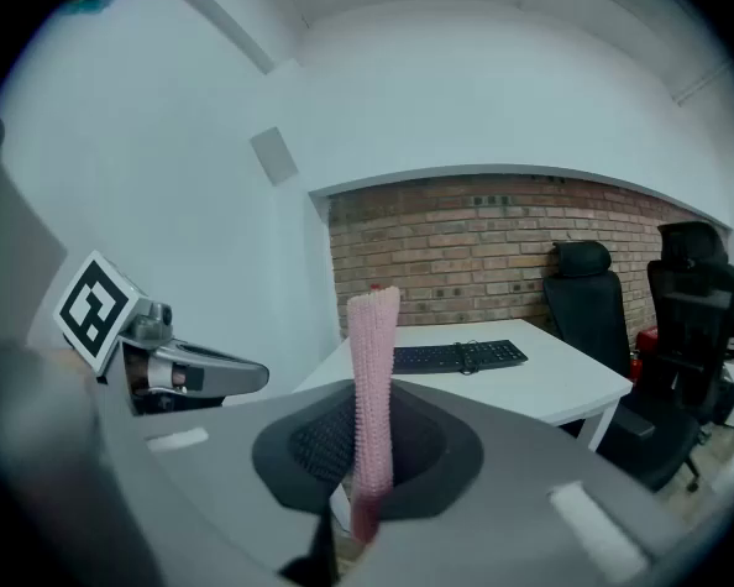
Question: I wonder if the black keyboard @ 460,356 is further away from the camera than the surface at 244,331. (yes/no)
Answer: No

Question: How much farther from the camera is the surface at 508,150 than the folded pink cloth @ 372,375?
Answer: That's about 0.450 m.

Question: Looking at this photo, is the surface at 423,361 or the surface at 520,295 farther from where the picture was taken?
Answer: The surface at 520,295 sits farther back.

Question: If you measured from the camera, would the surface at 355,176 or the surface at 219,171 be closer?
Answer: The surface at 219,171.

